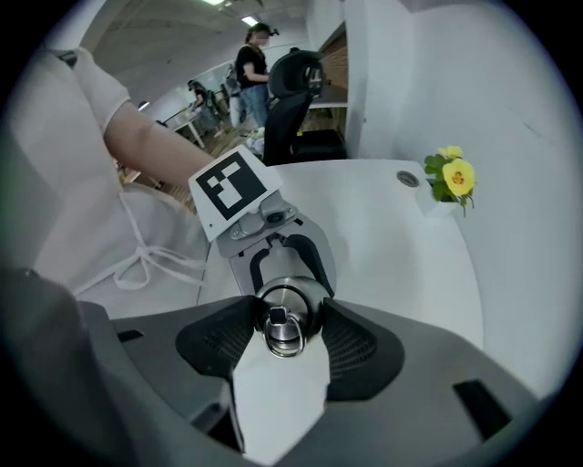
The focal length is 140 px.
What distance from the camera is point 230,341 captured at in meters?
0.063

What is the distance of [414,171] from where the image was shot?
310mm

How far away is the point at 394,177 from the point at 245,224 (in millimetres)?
398

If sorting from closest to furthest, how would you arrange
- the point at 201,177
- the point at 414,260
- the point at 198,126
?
1. the point at 201,177
2. the point at 414,260
3. the point at 198,126

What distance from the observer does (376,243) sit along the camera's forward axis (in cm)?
24.1

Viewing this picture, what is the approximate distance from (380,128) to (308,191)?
0.635 m

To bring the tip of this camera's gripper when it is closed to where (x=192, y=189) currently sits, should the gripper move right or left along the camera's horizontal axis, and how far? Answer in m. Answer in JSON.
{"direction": "left", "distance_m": 0.092}

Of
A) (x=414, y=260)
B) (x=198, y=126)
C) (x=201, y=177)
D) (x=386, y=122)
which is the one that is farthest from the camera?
(x=198, y=126)

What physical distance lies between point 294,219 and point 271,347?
0.432 feet

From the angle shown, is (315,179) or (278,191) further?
(315,179)

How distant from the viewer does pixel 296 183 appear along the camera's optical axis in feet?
1.169

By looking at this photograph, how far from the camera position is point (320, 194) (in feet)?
1.060

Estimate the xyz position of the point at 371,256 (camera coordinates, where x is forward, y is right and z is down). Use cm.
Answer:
(23.2, 14.6, 4.6)

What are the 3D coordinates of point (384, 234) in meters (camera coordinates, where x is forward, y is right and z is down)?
(0.246, 0.186, 0.006)

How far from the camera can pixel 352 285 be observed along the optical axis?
216mm

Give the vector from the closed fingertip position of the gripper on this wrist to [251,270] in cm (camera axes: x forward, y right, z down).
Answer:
(4.7, -4.0, -0.8)

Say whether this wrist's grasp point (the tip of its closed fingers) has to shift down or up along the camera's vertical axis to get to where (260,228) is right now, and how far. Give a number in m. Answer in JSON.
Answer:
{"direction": "up", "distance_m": 0.056}

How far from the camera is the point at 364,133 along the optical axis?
0.591 metres

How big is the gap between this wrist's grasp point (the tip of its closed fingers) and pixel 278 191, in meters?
0.103

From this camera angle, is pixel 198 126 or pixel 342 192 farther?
pixel 198 126

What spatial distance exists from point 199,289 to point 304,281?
28.0cm

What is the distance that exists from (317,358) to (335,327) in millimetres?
176

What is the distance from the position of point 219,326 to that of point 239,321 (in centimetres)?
1.9

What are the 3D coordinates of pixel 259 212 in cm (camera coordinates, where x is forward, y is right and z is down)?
(14.8, -3.7, -2.2)

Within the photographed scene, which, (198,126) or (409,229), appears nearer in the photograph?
(409,229)

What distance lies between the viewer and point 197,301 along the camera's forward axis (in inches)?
9.38

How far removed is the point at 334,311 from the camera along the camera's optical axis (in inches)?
2.93
